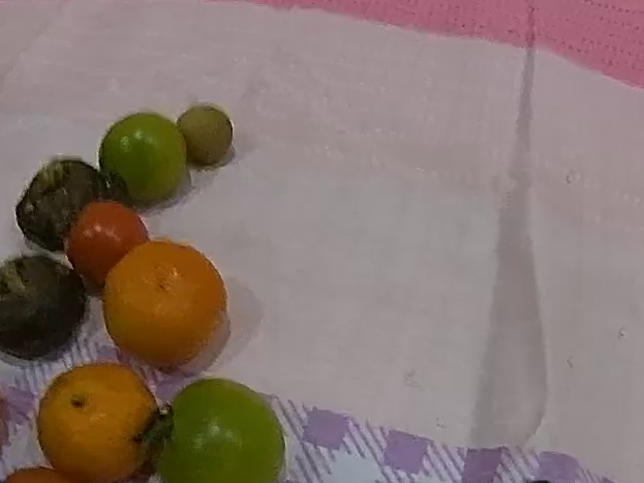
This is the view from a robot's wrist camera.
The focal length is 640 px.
To put the green fruit near <142, 150> where the cloth near <520, 220> is, should it go right or left in the photo? -> right
To place the green tomato near <221, 454> at the small red tomato near <106, 230>, which direction across the image would it travel, left or right? -> left
To bring the green tomato near <221, 454> over to the green fruit near <142, 150>, does the robot need to move it down or up in the image? -> up
Would getting the green tomato near <221, 454> to the cloth near <520, 220> involve moving it closer to the camera or farther from the camera? -> farther
